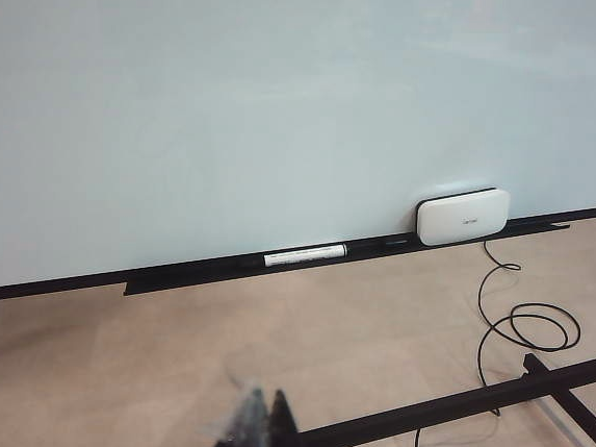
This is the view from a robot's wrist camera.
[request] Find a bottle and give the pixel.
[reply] not in frame
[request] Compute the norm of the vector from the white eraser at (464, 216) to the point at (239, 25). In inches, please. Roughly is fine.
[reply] 14 inches
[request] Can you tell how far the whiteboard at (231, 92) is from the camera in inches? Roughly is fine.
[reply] 20 inches
